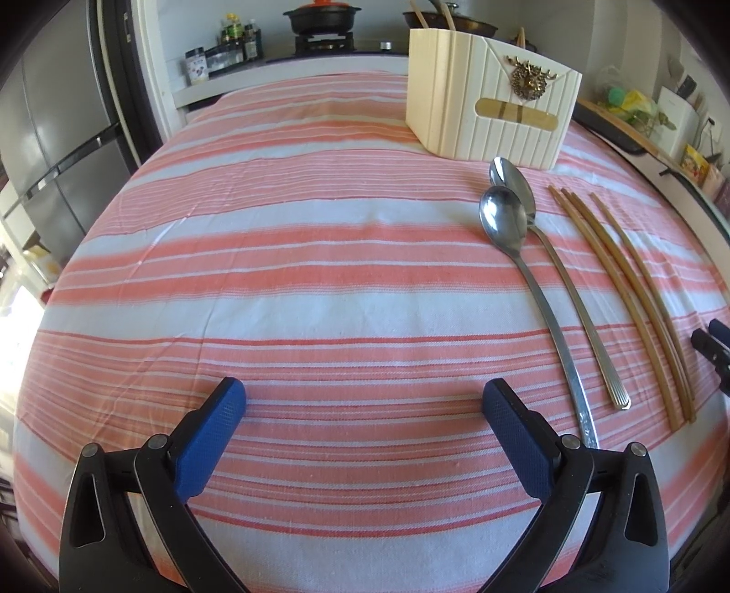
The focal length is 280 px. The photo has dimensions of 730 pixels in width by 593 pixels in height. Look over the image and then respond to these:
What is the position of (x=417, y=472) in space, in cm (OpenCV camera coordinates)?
(2.0, 6.3, 9.0)

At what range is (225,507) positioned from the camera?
78mm

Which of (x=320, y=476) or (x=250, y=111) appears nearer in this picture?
(x=320, y=476)

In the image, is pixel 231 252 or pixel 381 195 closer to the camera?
pixel 231 252

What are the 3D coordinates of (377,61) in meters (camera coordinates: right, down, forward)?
(0.034, -0.571, 0.489)

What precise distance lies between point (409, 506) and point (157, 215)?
0.270 meters

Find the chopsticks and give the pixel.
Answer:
(644, 294)

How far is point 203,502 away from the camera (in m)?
0.077

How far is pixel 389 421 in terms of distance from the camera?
0.102 meters

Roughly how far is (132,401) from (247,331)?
0.076 meters

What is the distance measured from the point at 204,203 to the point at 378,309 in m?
0.170

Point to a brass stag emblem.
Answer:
(531, 77)

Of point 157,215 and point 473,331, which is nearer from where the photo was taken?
point 473,331

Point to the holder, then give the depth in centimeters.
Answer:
[490,98], 17.5 centimeters

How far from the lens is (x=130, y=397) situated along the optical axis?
0.101m

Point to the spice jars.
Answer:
(223,57)

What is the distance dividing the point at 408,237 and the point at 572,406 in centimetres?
13.0

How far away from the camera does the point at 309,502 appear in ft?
0.271

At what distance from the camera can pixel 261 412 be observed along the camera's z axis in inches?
4.07

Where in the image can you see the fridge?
[59, 137]

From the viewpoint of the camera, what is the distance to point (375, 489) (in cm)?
8.6

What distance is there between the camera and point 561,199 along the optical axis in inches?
7.82
